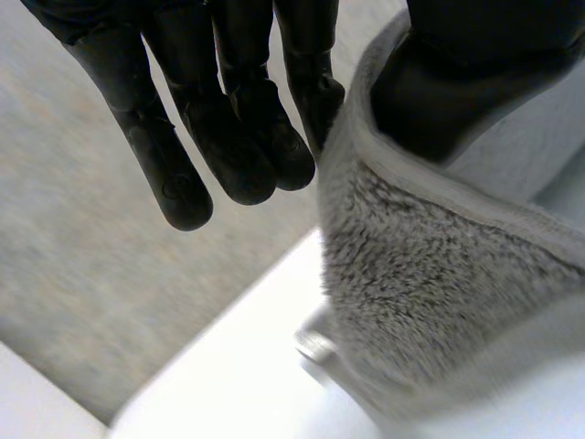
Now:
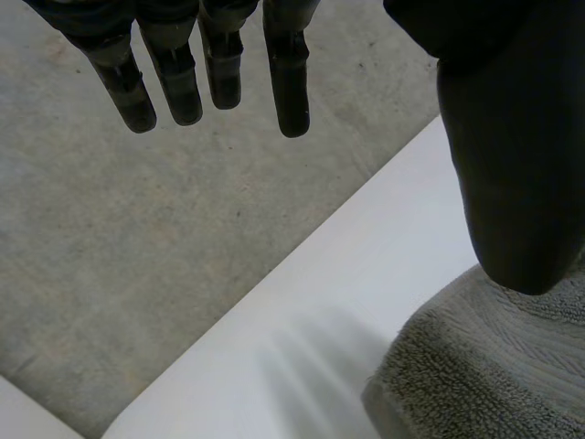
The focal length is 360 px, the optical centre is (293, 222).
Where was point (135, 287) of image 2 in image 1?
[144, 296]
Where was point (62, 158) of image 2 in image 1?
[87, 191]
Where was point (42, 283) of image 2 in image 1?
[68, 293]
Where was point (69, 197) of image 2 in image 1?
[92, 222]
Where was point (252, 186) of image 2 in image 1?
[241, 212]
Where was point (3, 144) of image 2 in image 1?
[40, 181]
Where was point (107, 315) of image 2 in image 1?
[120, 320]
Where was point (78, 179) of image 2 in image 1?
[99, 208]
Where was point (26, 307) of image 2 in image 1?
[54, 313]
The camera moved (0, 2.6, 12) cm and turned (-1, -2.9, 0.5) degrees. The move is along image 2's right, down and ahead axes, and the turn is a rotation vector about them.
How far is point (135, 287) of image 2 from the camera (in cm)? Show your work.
Same point in image 1: (144, 296)
Lens distortion: small
Without the rotation = (144, 296) rotated by (1, 2.9, -0.5) degrees = (166, 289)
Disparity in x = 166 − 135 = 31 px
Pixels from centre = 166 − 293 = -127 px
Depth = (focal length × move right − pixels from centre × move ahead) / disparity = (360 × 0 − (-127) × 12) / 31 = (0 − (-1524)) / 31 = 1524 / 31 = 49.2 cm
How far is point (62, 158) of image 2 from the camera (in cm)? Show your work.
Same point in image 1: (87, 191)
Lens distortion: small
Without the rotation = (87, 191) rotated by (1, 2.9, -0.5) degrees = (110, 187)
Disparity in x = 110 − 62 = 48 px
Pixels from centre = 110 − 293 = -183 px
Depth = (focal length × move right − pixels from centre × move ahead) / disparity = (360 × 0 − (-183) × 12) / 48 = (0 − (-2196)) / 48 = 2196 / 48 = 45.8 cm
